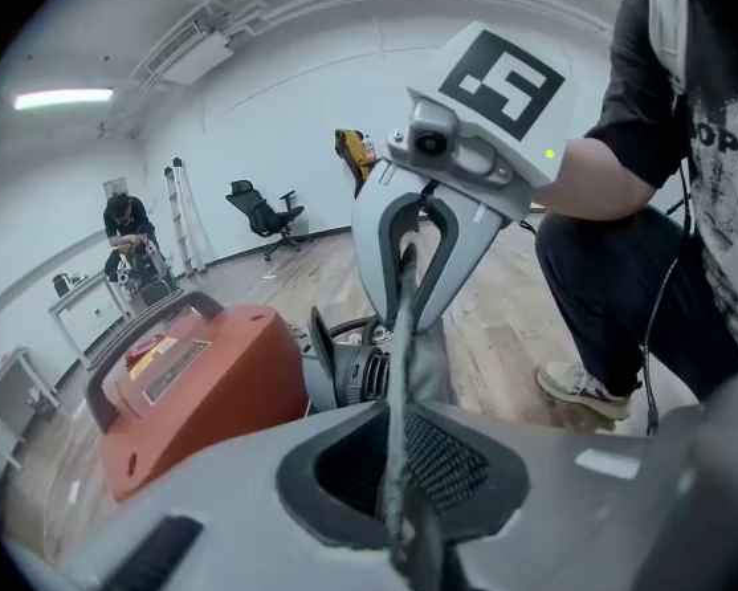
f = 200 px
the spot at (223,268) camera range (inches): 111.1
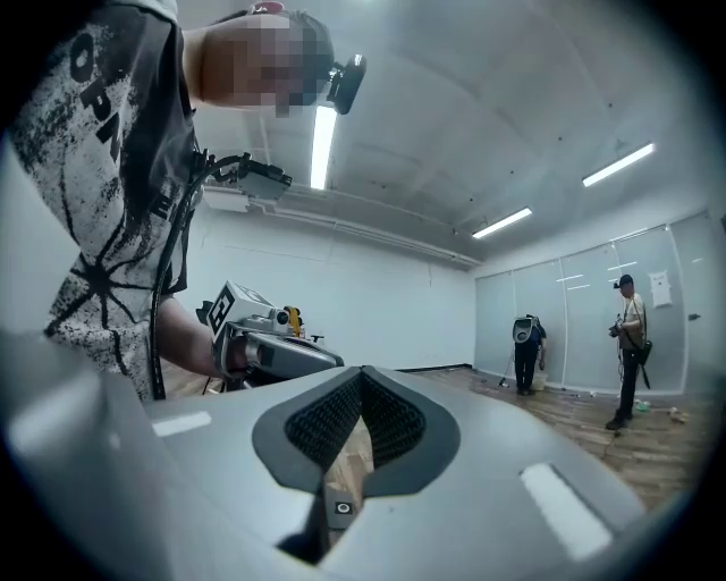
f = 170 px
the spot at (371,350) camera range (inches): 132.6
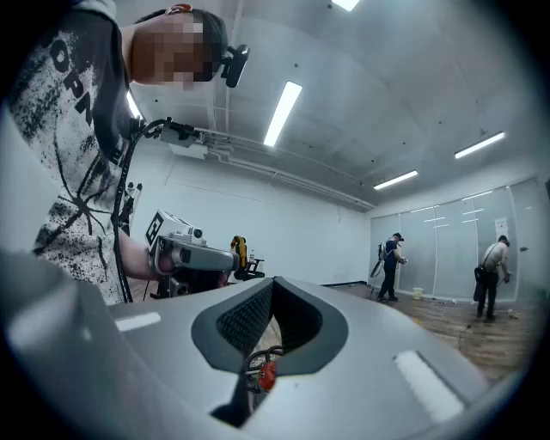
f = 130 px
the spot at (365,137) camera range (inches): 102.6
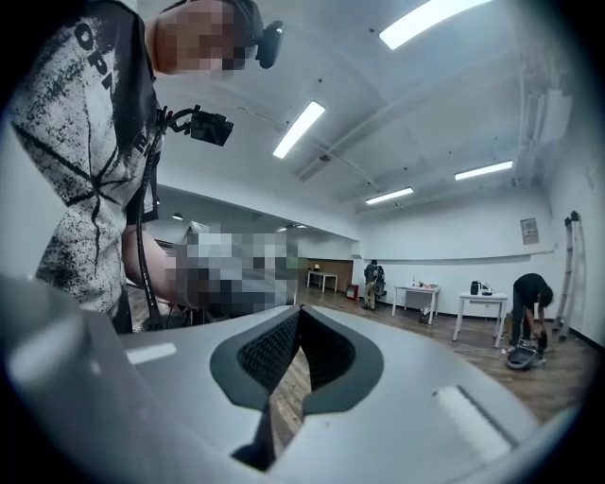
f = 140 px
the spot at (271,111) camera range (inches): 85.2
